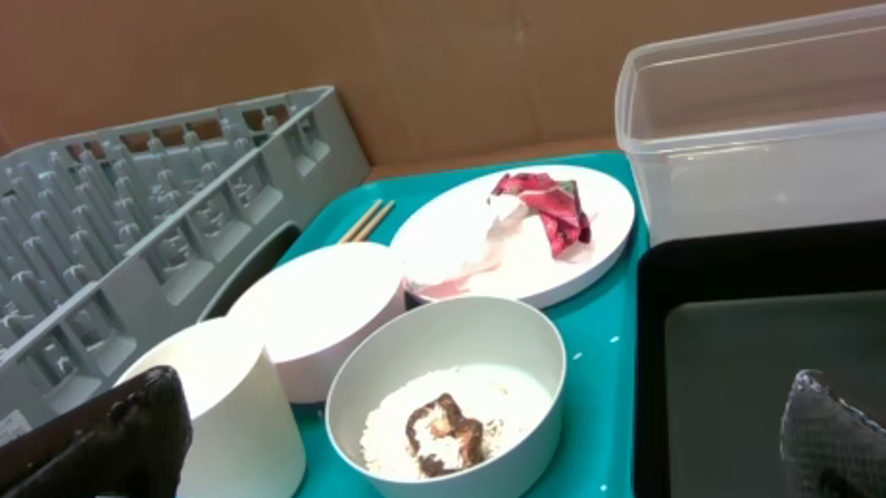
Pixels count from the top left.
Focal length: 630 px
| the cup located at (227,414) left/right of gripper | left |
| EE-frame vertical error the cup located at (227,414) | 14 cm down |
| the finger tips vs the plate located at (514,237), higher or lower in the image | lower |
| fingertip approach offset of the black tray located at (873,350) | 17 cm |
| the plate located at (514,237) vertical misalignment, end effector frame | 15 cm down |
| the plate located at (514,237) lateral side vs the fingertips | right |
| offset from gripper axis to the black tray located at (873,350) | 19 cm right; 14 cm down |
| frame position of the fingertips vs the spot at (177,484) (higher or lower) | higher |
